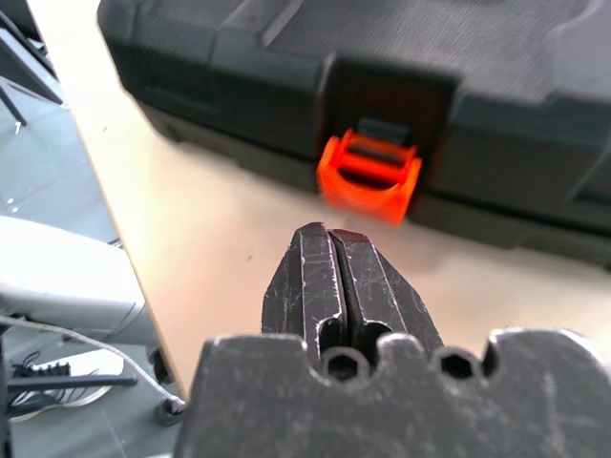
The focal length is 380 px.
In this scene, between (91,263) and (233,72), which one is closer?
(233,72)

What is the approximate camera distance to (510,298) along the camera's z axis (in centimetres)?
14.2

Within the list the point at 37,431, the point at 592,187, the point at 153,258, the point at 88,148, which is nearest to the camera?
the point at 592,187

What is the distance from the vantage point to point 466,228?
14.4 centimetres

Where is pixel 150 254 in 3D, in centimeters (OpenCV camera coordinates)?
(-6.5, 1.1, 16.4)

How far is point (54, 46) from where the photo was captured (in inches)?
9.97

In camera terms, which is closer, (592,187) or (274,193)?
(592,187)

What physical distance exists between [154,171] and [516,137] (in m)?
0.157

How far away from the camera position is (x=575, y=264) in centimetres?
14.8

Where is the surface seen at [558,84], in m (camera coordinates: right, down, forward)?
(0.074, -0.042, 0.108)

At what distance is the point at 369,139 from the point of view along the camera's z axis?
126 mm

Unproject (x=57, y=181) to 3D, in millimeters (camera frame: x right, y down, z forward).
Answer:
(-763, -148, 1180)

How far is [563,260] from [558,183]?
0.168 feet

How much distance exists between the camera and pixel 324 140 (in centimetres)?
13.5

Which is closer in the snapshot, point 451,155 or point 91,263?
point 451,155

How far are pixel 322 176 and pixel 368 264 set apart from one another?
0.061 m

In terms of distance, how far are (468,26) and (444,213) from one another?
0.208ft

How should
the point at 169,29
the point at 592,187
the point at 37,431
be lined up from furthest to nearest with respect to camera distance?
1. the point at 37,431
2. the point at 169,29
3. the point at 592,187

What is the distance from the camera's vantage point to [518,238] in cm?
13.9

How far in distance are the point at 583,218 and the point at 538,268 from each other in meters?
0.034

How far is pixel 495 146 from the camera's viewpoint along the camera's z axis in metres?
0.114

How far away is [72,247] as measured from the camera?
0.350 meters

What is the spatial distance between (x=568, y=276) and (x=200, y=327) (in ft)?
0.474
